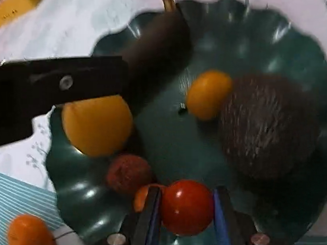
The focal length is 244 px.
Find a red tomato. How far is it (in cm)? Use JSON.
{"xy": [186, 207], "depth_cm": 11.3}
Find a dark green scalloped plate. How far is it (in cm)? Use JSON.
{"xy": [297, 47], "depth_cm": 16.7}
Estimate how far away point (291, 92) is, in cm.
11.5
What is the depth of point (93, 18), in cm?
29.6
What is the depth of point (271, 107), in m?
0.115
